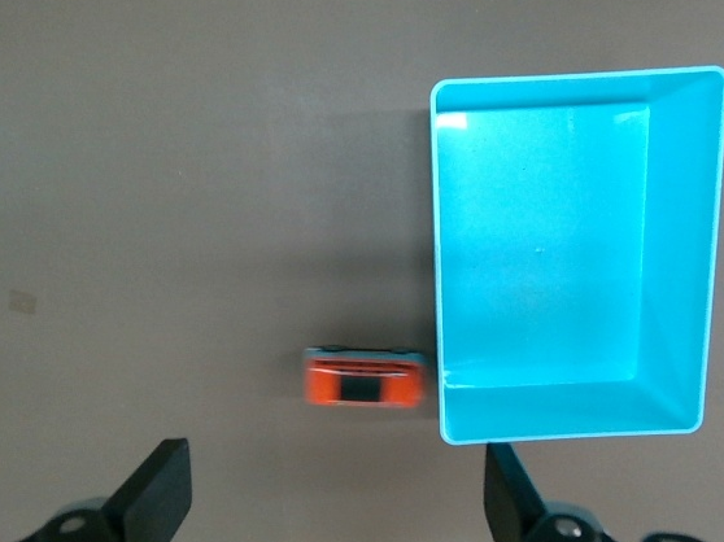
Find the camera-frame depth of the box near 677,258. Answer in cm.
46.2 cm
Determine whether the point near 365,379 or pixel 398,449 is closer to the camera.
the point near 365,379
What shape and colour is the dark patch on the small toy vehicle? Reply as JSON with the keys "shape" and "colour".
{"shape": "rectangle", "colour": "black"}
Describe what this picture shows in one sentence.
A small orange toy vehicle sits beside an empty bright blue plastic bin on a grey-brown surface, with black gripper fingers at the bottom edge.
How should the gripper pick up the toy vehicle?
Close the fingers gently on its two long sides, keeping clear of the bin next to it.
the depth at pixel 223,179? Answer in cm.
52.2 cm
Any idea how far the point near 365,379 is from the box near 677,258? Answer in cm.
31.6 cm
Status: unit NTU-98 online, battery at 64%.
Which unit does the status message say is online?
The unit online is NTU-98.
